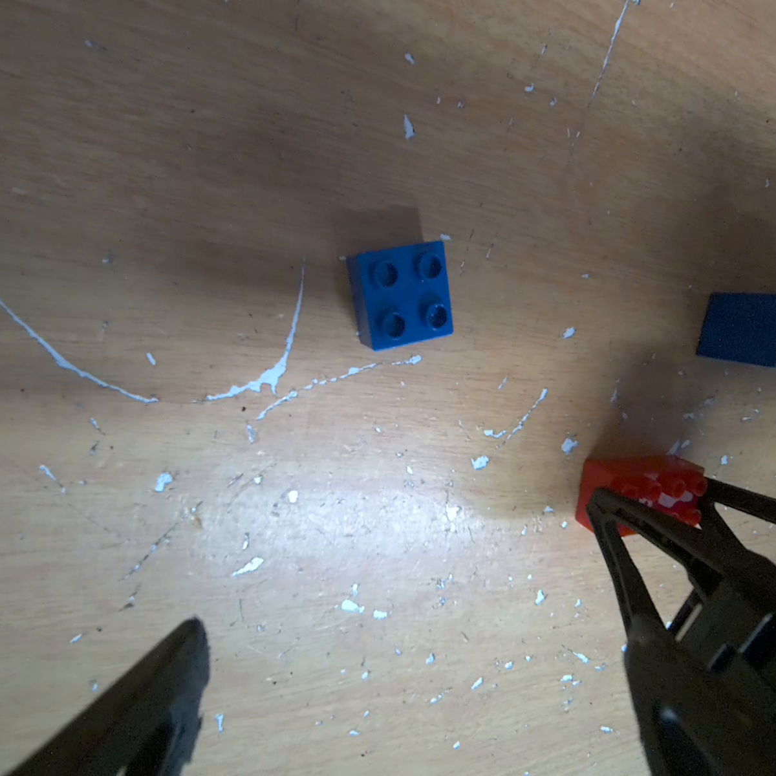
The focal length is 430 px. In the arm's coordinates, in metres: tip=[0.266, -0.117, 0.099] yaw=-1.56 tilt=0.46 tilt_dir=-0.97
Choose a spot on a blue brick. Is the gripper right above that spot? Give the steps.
Blue brick: pixel (399, 279)
Where the gripper would land: (320, 477)
Offset right in the picture: about 0.025 m
Offset up in the picture: about 0.074 m
Picture right, in the arm's axes = (cos(yaw), sin(yaw)) = (cos(-1.56), sin(-1.56)) = (0.011, -1.000)
Picture up, in the arm's axes = (-sin(yaw), cos(yaw)) = (1.000, 0.011)
Move = offset right * picture right + offset up * picture up = 0.025 * (0.011, -1.000) + 0.074 * (1.000, 0.011) = (0.074, -0.024) m
Goal = tip + move = (0.266, -0.117) + (0.074, -0.024) = (0.340, -0.141) m
Distance to move = sqrt(0.074^2 + (-0.024)^2) = 0.078 m
Lined up (within 0.02 m)? 0.078 >= 0.02, so no
